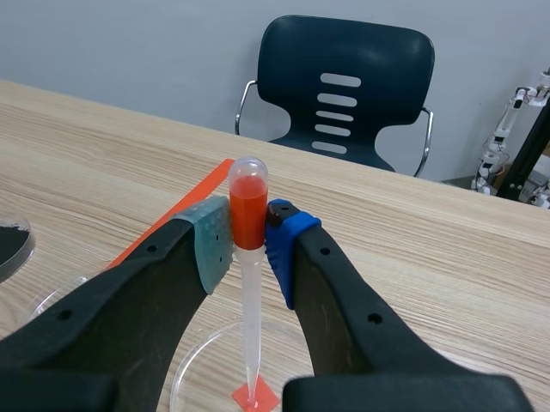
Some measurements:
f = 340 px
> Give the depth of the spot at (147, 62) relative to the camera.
938 mm
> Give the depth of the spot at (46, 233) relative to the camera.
282 mm
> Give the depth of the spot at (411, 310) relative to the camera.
246 mm
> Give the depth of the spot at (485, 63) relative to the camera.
1245 mm
